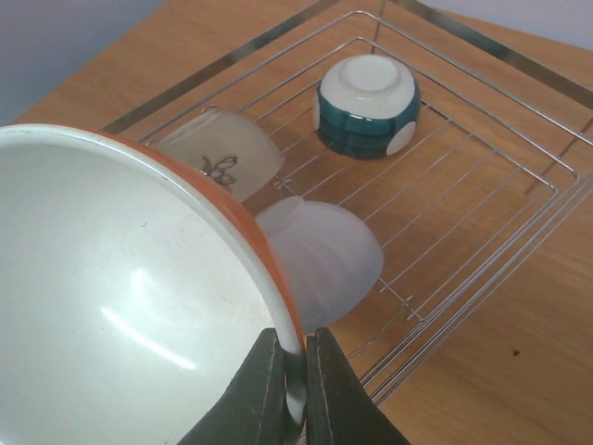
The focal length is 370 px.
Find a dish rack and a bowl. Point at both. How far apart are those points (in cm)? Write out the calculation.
Dish rack: pixel (458, 208), depth ≈ 37.2 cm
Bowl: pixel (367, 97), depth ≈ 34.1 cm
Gap in the image plane ≈ 14.3 cm
Depth gap = 37.2 - 34.1 = 3.1 cm
Straight-line distance = √(gap in the image plane² + depth gap²) = √(14.3² + 3.1²) = 14.6 cm
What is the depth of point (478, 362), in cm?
30.2
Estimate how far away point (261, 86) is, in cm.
48.7
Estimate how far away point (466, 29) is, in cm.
34.3
